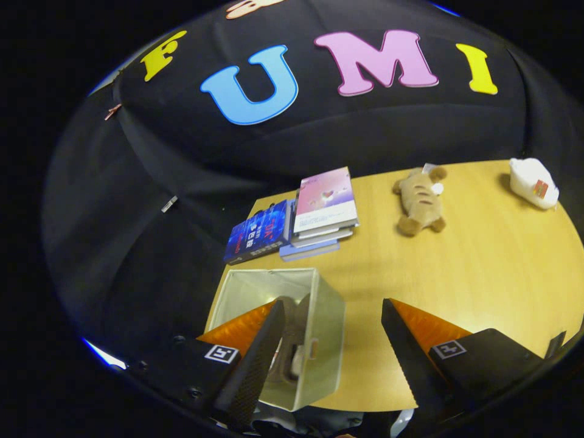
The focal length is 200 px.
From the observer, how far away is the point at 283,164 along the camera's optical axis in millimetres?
802

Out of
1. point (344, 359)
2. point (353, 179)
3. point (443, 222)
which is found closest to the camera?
point (344, 359)

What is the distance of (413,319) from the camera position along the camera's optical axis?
3.53 inches

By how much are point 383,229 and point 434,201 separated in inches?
6.37

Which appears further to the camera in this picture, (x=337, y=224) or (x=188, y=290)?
(x=188, y=290)

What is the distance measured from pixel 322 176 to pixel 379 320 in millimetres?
517

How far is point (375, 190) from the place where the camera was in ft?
2.037

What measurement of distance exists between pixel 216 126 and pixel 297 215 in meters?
0.555

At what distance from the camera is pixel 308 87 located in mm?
510

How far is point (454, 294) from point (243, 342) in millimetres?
403

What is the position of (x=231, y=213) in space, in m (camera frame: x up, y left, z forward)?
(0.035, 0.345, 1.097)

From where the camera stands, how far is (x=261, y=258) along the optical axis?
0.629 metres

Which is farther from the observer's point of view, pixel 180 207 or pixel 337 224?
pixel 180 207

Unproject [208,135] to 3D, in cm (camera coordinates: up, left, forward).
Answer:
(40.1, 37.6, 73.1)

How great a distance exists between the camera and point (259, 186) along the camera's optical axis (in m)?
0.949

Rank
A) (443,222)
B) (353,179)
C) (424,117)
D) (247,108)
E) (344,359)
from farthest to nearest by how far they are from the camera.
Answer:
(353,179)
(247,108)
(424,117)
(443,222)
(344,359)

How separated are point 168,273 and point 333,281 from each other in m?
0.855

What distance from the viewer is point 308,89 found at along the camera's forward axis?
1.696 feet

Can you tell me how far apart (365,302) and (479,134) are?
796mm

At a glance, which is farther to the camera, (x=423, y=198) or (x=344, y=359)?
(x=423, y=198)

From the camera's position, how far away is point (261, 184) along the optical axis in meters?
0.927

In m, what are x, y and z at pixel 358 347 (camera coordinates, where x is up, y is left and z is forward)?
(-0.297, -0.116, 0.304)

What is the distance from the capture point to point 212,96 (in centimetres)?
57.4
